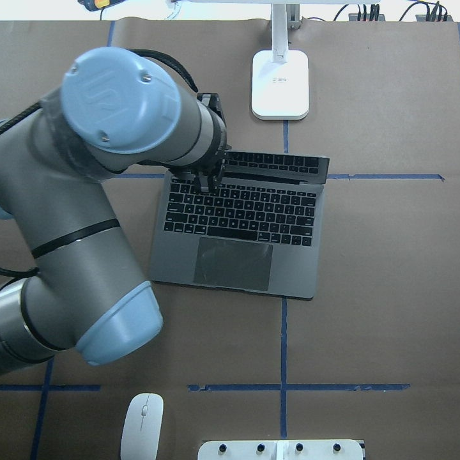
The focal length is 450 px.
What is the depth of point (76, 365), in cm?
76.5
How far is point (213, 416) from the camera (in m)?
0.739
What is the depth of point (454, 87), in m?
0.978
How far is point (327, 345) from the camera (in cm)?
78.2
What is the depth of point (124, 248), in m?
0.394
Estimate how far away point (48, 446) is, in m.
0.719
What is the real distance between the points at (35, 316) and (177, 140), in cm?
18.8
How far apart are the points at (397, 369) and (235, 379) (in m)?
0.278
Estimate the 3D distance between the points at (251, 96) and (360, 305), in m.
0.489
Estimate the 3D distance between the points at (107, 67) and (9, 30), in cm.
93.5
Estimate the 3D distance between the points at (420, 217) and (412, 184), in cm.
7.3
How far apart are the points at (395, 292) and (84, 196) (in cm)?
58.8
